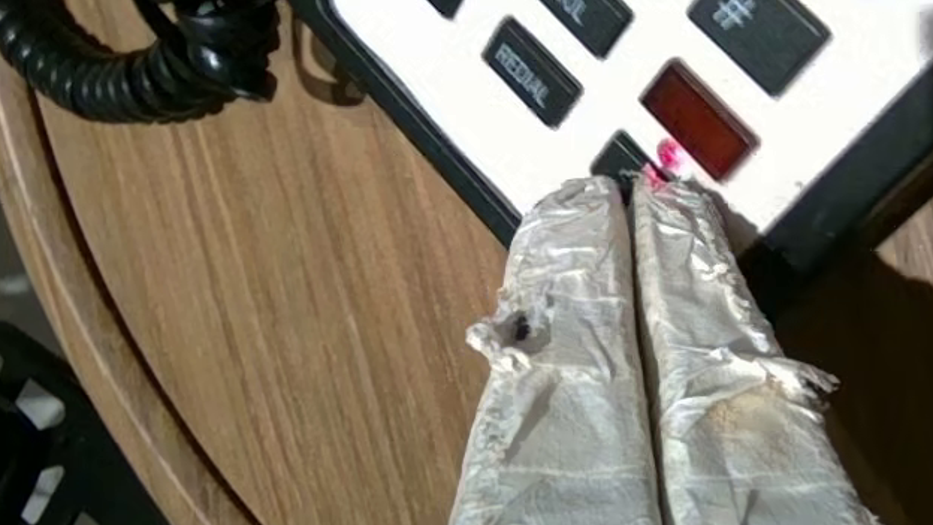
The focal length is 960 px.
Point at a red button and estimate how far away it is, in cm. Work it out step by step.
Pixel: (697, 121)
Opposite edges: (655, 81), (739, 165)
Size in pixels = sqrt((739 - 655)^2 + (165 - 81)^2) = 119 px
Actual size ≈ 1.4 cm
Depth = focal length * actual size / size in pixels = 960 * 1.4 / 119 = 11.3 cm
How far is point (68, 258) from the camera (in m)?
0.241
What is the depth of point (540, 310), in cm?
9.8
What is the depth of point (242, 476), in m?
0.226
